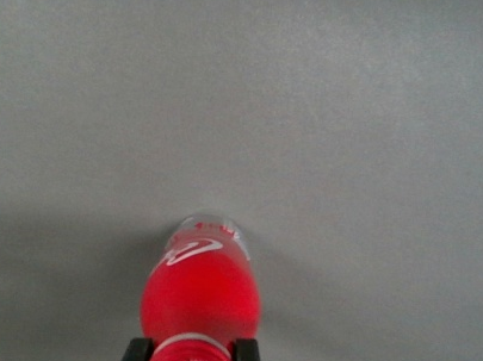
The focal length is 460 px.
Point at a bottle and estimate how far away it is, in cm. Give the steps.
Position in the image: (202, 306)
Endpoints: (144, 334), (254, 335)
Size in the image = √((254 − 144)² + (335 − 334)²) = 110 px
Actual size ≈ 4.0 cm
Distance = focal length × actual size ÷ size in the image = 460 × 4.0 ÷ 110 = 16.7 cm
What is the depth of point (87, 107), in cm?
28.5
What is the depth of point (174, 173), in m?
0.292
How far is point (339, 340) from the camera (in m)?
0.308
